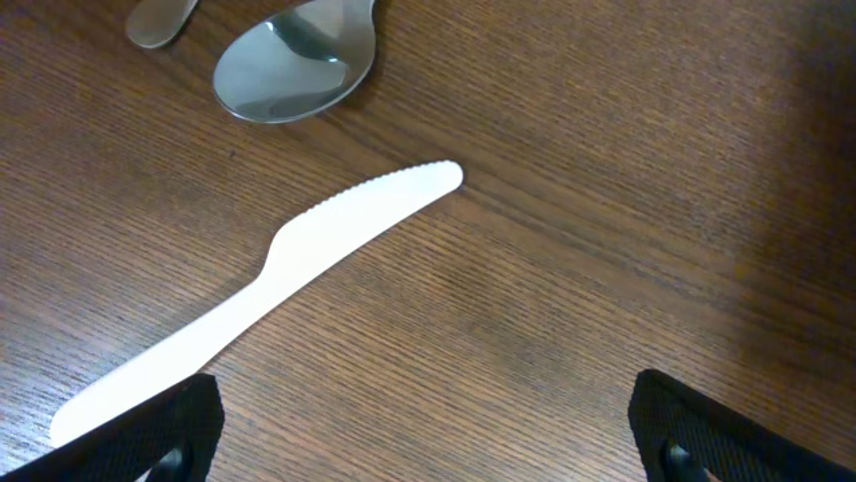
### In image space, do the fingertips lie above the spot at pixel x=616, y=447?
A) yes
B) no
A

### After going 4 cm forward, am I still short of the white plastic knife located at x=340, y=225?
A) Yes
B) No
A

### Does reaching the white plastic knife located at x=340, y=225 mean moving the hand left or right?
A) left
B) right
A

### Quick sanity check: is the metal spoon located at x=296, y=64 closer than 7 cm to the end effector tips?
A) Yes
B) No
B

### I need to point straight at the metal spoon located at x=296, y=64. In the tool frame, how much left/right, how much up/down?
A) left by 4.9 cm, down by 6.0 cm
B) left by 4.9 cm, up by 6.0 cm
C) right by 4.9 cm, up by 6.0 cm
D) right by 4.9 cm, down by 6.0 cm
B

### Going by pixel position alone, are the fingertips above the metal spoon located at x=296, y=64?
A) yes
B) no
B

